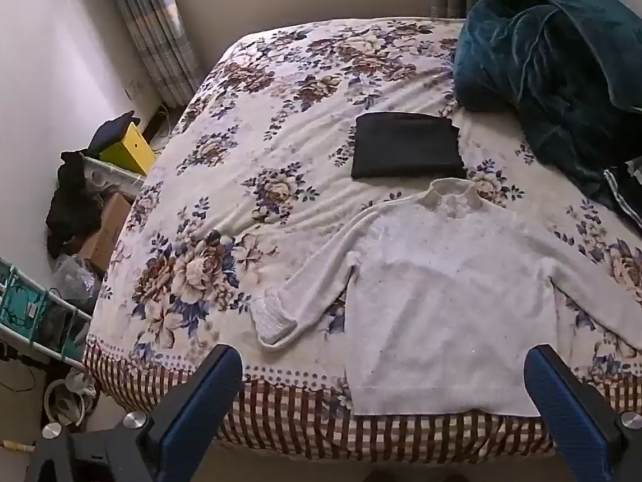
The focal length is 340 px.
Operator: Looking at the picture, is the white sweater at pixel 446,307 down or up from the folded black garment at pixel 407,145? Just say which.
Robot: down
Operator: Is the folded black garment at pixel 407,145 narrow enough relative to a 70 cm gripper opening?
Robot: yes
